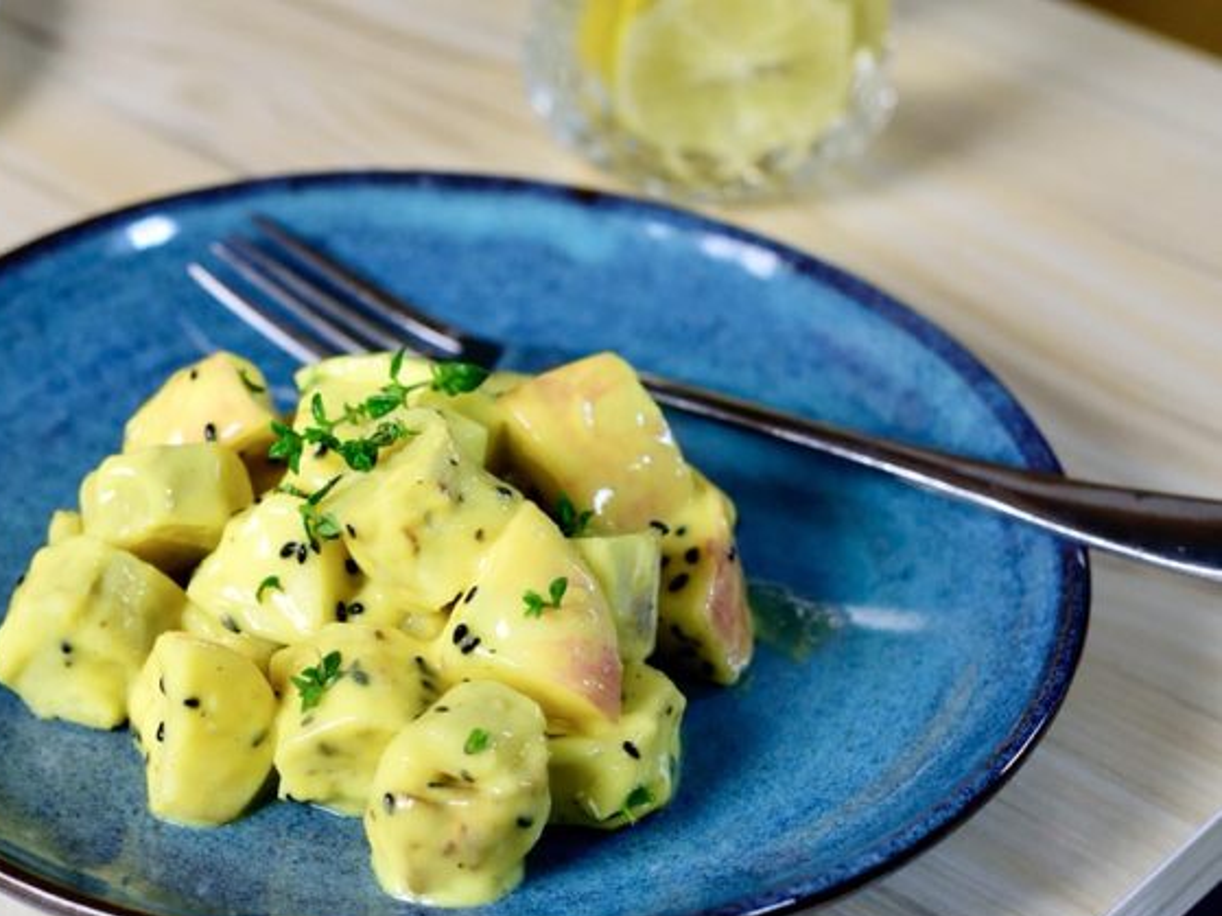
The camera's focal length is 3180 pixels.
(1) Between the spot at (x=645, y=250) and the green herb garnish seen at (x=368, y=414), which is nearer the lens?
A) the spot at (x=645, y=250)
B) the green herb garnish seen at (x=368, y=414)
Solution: B) the green herb garnish seen at (x=368, y=414)
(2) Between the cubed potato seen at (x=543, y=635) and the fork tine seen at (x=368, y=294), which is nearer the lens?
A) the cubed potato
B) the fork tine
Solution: A) the cubed potato
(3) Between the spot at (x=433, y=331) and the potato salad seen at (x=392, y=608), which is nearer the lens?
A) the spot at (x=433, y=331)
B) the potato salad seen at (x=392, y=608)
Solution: B) the potato salad seen at (x=392, y=608)
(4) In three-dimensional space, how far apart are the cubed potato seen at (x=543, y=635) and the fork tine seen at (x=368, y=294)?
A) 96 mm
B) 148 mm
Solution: B) 148 mm
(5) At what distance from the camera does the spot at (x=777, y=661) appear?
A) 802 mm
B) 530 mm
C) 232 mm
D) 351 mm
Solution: B) 530 mm
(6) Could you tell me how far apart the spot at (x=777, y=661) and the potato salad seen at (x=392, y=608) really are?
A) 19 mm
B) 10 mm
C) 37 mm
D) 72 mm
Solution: D) 72 mm
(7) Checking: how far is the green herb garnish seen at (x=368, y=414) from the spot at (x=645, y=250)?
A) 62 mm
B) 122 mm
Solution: B) 122 mm
